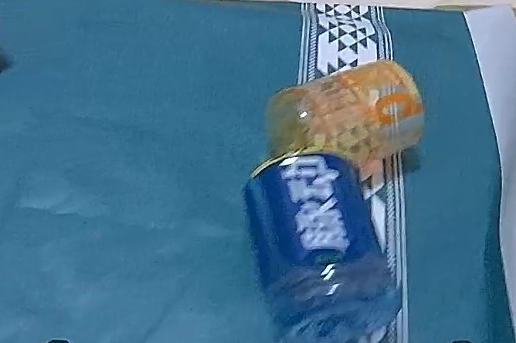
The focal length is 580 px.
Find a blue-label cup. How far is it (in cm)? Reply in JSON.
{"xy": [315, 234], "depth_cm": 26.0}
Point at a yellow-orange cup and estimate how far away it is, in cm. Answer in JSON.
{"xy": [346, 115], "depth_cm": 30.8}
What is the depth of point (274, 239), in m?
0.27
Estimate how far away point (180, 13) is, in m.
0.43
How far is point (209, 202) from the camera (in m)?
0.34
